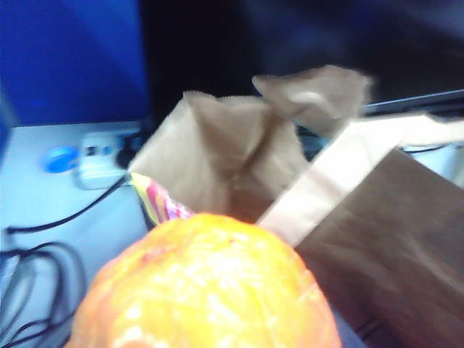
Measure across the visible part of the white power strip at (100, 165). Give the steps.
Actual size ≈ 10.4 cm
Endpoints: (94, 189), (111, 130)
Size in pixels = sqrt((111 - 94)^2 + (189 - 130)^2) = 61 px
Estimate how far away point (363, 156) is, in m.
0.158
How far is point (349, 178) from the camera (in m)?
0.160
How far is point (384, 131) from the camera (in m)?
0.154
